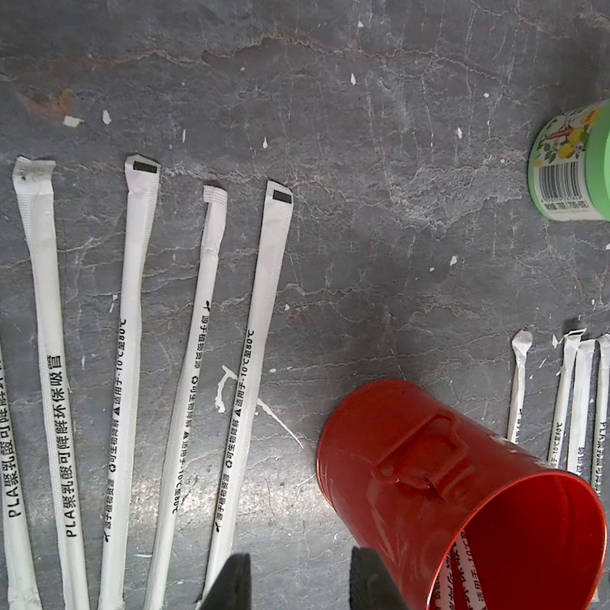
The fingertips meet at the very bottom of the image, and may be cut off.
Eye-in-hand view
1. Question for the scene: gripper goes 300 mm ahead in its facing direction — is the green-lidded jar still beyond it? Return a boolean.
false
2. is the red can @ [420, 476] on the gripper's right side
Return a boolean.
true
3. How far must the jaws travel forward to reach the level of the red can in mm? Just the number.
70
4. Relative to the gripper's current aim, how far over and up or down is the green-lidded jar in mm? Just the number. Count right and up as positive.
162, 72
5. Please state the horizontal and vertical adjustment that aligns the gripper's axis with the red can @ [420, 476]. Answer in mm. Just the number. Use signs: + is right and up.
50, -36
